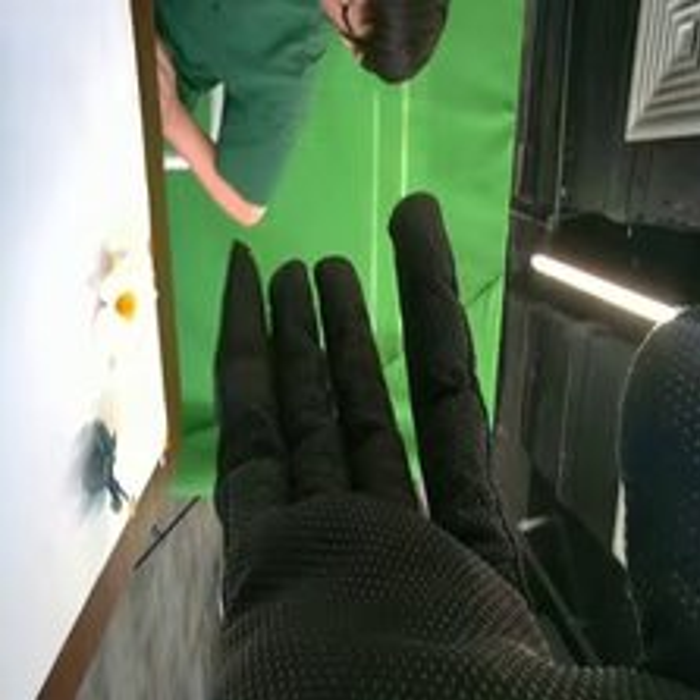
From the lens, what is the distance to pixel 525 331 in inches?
96.79

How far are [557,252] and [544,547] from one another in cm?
112.2

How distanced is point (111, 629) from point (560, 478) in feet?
7.675

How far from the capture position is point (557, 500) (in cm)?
222.9

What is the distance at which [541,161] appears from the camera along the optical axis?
2.401 meters

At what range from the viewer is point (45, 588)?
24.3 cm

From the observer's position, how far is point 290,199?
1392mm

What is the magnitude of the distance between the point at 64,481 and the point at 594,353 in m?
2.273

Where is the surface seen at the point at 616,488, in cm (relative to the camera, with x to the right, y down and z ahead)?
(137.3, 40.0, 178.9)

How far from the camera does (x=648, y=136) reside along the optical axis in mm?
1633

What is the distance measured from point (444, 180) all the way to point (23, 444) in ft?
4.503

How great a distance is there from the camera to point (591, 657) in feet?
6.834

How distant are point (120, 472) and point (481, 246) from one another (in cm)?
135.1

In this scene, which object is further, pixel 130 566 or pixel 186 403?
pixel 186 403

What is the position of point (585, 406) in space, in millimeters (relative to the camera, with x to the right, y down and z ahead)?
(1325, 179, 1963)

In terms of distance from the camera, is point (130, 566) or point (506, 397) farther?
point (506, 397)

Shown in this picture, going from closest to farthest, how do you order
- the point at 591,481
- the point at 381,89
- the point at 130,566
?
the point at 130,566
the point at 381,89
the point at 591,481

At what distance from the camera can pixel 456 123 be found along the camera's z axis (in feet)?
4.542

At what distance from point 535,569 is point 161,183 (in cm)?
274.8

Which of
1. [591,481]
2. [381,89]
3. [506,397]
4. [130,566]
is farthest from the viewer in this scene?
[506,397]

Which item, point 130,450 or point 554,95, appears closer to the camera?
point 130,450

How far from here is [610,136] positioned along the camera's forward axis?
1.911 meters

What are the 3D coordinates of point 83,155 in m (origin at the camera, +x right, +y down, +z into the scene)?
(-0.217, -0.089, 0.289)
